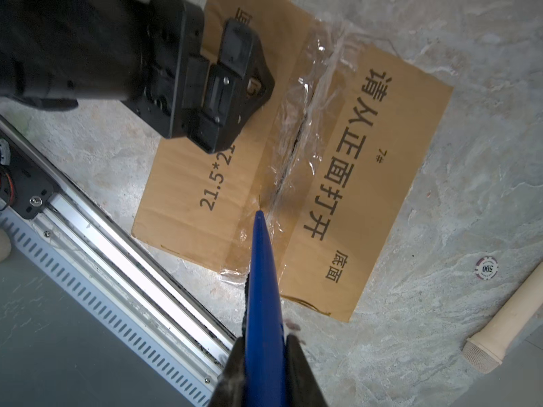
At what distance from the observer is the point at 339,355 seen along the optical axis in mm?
411

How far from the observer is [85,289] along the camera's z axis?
0.359m

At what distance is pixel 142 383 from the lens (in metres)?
0.377

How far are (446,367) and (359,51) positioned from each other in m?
0.540

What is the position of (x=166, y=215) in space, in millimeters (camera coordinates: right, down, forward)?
(-92, 10, 195)

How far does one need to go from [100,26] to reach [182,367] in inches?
17.86

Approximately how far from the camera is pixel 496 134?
405 mm

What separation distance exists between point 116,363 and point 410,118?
0.535 m

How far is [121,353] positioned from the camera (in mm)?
370

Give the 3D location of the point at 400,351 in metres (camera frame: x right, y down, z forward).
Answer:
(0.241, 0.260, 0.421)

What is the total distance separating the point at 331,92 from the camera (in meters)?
0.194

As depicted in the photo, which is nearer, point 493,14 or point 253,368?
point 253,368

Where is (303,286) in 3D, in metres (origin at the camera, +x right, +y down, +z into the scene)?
(0.029, 0.073, 0.208)

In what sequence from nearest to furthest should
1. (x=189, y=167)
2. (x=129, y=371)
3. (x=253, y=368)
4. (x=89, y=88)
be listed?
1. (x=253, y=368)
2. (x=89, y=88)
3. (x=189, y=167)
4. (x=129, y=371)

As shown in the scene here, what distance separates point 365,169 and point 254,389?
7.12 inches

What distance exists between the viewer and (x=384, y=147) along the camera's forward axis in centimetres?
20.1

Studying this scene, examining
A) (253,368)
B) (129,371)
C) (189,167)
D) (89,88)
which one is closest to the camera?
(253,368)

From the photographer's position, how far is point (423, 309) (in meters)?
0.418

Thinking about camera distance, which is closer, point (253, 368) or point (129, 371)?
point (253, 368)

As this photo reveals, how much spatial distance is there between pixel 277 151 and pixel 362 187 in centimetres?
8.0

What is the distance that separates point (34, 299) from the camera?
1.150 feet

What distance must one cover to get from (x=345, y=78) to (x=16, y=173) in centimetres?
46.4

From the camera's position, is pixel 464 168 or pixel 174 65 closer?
pixel 174 65
